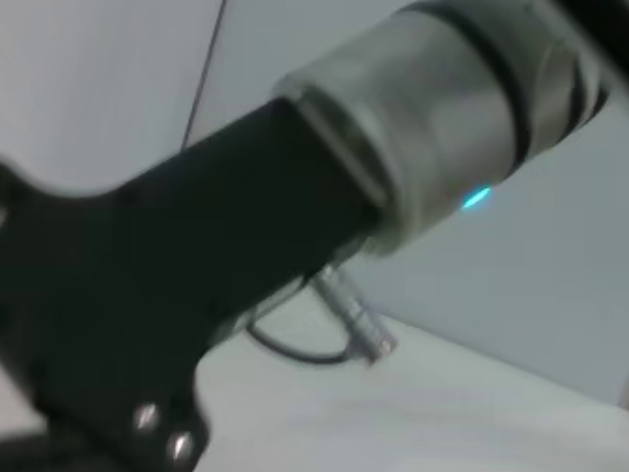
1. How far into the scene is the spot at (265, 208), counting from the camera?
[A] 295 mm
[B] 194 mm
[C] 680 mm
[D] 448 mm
[A]
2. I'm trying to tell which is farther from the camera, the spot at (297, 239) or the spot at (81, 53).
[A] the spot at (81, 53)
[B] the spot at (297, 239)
[A]
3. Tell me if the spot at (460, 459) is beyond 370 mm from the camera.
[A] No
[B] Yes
[B]
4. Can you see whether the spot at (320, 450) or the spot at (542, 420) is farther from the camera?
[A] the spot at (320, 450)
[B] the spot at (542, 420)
[B]
